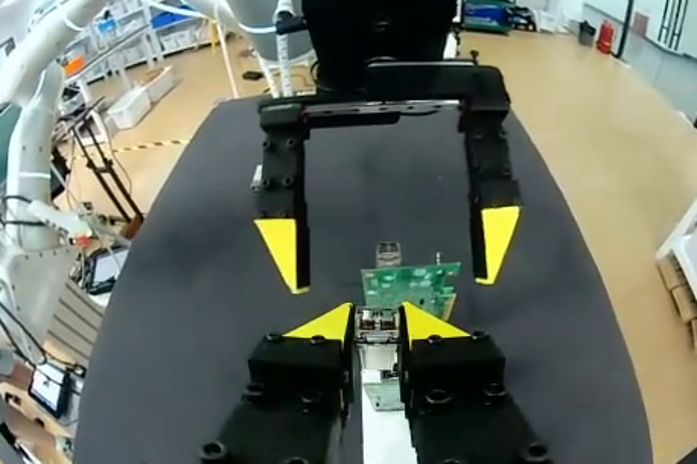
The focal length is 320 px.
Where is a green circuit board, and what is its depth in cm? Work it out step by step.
Pixel: (425, 285)
Endpoints: (364, 291), (454, 291)
Span in pixels = 454 − 364 = 90 px
Actual span ≈ 6.6 cm
Distance = focal length × actual span ÷ span in pixels = 320 × 6.6 ÷ 90 = 23.5 cm
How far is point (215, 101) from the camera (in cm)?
237.6
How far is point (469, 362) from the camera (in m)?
0.073
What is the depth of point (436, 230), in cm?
41.1
